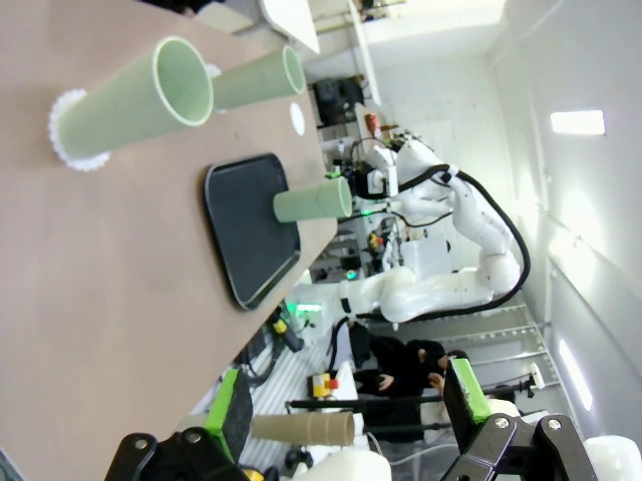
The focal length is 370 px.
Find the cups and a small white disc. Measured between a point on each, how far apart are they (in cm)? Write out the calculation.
Cups: at (131, 105), depth ≈ 26.4 cm
Small white disc: at (296, 116), depth ≈ 102.9 cm
Offset in the image plane ≈ 27.8 cm
Depth offset = 102.9 - 26.4 = 76.5 cm
Straight-line distance = √(offset in the image plane² + depth offset²) = √(27.8² + 76.5²) = 81.4 cm
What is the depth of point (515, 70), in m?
3.713
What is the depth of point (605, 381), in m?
2.478
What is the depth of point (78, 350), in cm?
30.6
